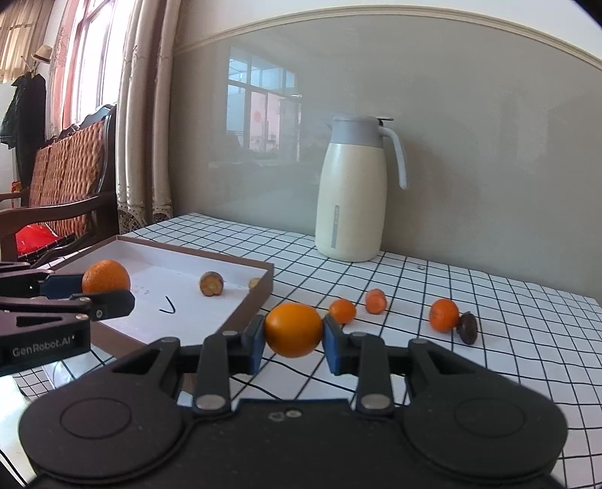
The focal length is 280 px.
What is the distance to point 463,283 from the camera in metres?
0.465

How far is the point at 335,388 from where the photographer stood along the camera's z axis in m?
0.251

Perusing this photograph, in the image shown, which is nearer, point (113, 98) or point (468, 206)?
point (468, 206)

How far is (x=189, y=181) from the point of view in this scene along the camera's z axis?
0.826m

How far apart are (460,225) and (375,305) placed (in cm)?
31.5

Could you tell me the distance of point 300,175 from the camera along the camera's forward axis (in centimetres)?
65.7

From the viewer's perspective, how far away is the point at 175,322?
0.327 meters

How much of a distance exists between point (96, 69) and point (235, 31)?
125.1cm

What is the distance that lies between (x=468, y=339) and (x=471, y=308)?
4.34 inches

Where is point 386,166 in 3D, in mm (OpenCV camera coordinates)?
(173, -172, 495)

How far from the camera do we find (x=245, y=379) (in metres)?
0.257

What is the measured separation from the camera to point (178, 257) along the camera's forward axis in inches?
17.36

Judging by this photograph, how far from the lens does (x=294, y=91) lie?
0.593 metres

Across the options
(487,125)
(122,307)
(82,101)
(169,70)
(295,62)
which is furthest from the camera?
(82,101)

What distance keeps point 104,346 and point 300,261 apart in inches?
14.62

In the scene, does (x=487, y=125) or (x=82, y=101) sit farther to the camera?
(x=82, y=101)

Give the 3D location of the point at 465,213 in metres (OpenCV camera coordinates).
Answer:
(0.358, -0.093, 0.509)

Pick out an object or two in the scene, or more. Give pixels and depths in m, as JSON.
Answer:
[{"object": "dark fruit", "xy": [468, 328], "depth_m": 0.297}, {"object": "box", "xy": [259, 296], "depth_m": 0.363}, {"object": "smooth orange", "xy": [293, 330], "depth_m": 0.130}, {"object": "wooden chair", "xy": [67, 176], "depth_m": 0.961}]
